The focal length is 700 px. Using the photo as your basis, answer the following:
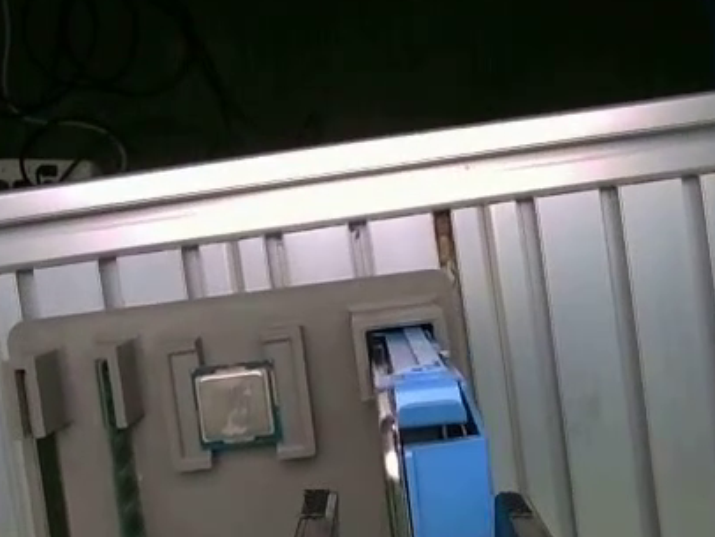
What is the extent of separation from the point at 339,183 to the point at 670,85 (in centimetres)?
101.5

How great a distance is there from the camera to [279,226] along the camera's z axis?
330 millimetres

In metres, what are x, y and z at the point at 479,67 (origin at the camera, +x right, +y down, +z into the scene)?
(0.204, -0.335, 1.147)

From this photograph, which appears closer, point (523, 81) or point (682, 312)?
point (682, 312)

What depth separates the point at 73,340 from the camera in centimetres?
32.3

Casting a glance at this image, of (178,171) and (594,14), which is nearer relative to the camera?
(178,171)

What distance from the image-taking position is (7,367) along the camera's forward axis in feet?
0.99

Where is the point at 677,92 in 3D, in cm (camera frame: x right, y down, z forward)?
(53.9, -29.7, 114.9)

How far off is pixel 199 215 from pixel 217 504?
0.441 ft

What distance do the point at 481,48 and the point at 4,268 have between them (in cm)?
96.6

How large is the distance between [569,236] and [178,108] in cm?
95.1

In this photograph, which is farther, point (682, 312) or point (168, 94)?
point (168, 94)

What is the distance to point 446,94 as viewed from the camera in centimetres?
114.9

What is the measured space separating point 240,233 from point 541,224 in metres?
0.14

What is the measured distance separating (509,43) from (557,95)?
11.9 centimetres

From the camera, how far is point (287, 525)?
1.064 feet

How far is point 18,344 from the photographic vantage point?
0.33m

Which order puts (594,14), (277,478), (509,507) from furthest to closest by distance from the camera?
(594,14), (277,478), (509,507)

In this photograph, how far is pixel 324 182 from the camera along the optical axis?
328 millimetres

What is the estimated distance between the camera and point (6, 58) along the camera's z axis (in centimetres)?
115.9

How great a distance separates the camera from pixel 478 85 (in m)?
1.15

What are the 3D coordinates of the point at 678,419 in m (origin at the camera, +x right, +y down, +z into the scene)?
(0.154, 0.073, 0.331)

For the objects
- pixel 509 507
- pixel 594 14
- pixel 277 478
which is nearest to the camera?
pixel 509 507
